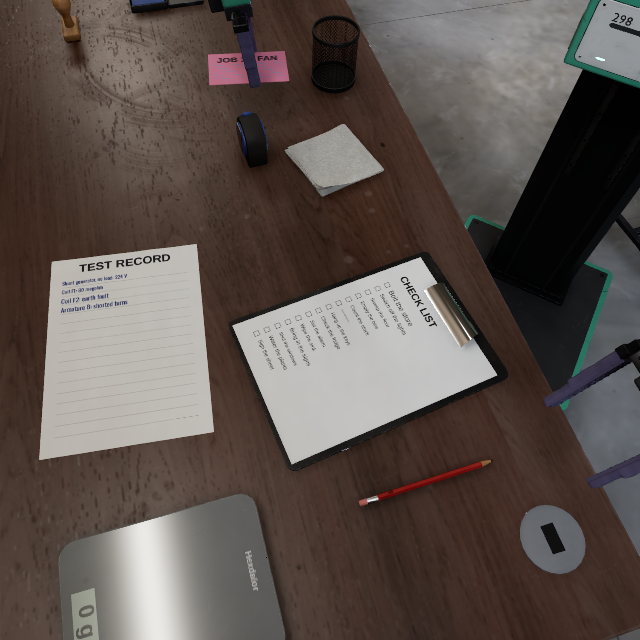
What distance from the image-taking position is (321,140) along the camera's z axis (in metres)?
0.965

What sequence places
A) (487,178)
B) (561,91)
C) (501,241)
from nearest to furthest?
(501,241) < (487,178) < (561,91)

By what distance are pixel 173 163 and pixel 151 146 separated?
2.21 inches

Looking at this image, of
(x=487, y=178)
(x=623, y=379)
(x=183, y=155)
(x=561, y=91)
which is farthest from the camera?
(x=561, y=91)

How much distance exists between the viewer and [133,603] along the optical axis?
0.597 m

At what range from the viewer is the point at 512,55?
227.6 cm

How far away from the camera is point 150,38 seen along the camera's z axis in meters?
1.097

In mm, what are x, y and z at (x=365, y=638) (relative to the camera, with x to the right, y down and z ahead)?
(48, 338, 603)

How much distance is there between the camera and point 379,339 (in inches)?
30.64

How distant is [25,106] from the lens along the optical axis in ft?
3.256

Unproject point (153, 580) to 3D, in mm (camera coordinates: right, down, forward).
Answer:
(-178, 279, 608)

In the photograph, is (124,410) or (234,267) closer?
(124,410)

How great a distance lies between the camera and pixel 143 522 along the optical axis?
637 millimetres

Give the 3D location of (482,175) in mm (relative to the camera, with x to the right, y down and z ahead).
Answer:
(555, -494, 1943)

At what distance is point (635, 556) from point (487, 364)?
0.905 feet

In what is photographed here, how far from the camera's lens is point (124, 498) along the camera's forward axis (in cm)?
66.7

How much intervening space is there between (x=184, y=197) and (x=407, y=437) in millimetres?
506

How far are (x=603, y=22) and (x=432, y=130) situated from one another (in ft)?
4.512

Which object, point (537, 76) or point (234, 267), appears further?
point (537, 76)

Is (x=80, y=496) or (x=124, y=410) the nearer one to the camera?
(x=80, y=496)

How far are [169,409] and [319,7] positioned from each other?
2.934 feet

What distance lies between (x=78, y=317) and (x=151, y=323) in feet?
0.334

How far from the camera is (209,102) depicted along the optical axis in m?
1.012
